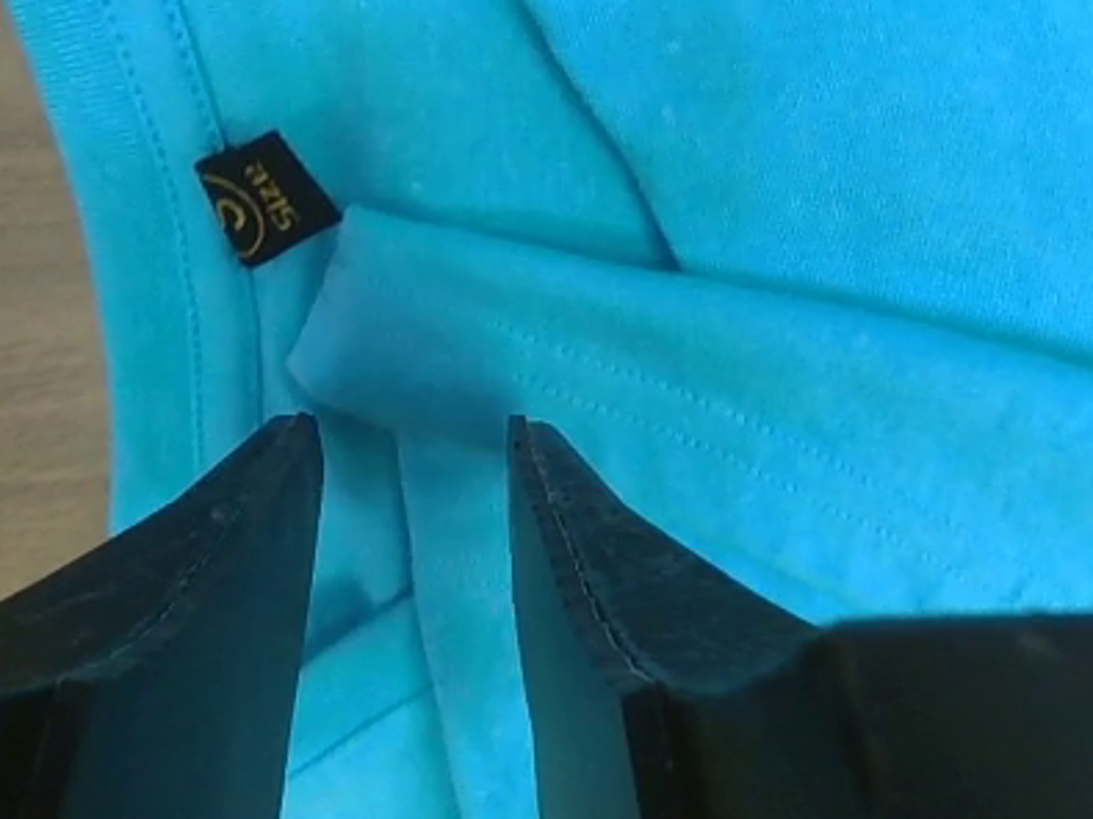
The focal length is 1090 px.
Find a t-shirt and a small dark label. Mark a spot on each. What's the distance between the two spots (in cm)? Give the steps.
T-shirt: at (787, 42), depth: about 13.8 cm
Small dark label: at (269, 206), depth: about 14.2 cm
Gap in the image plane: about 7.0 cm
Depth gap = 14.2 - 13.8 = 0.4 cm
Straight-line distance = sqrt(gap in the image plane^2 + depth gap^2) = sqrt(7.0^2 + 0.4^2) = 7.0 cm
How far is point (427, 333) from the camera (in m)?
0.153
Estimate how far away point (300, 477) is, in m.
0.144
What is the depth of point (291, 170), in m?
0.139
